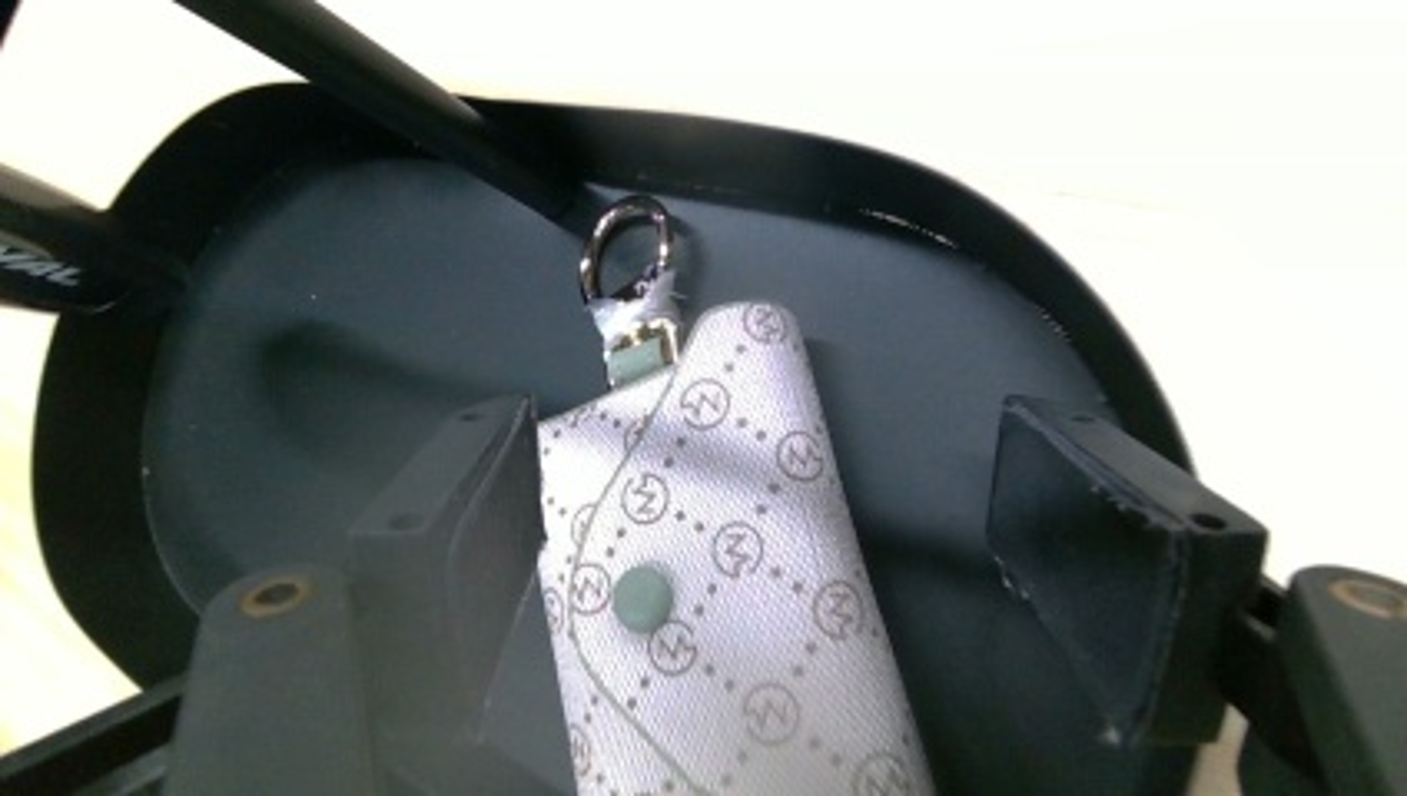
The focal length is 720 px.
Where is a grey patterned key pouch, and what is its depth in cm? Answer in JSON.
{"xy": [721, 641], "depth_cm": 11.2}
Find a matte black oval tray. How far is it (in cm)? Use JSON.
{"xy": [379, 306], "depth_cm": 19.8}
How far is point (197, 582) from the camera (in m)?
0.211
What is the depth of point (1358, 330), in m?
0.108
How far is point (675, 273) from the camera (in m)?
0.151
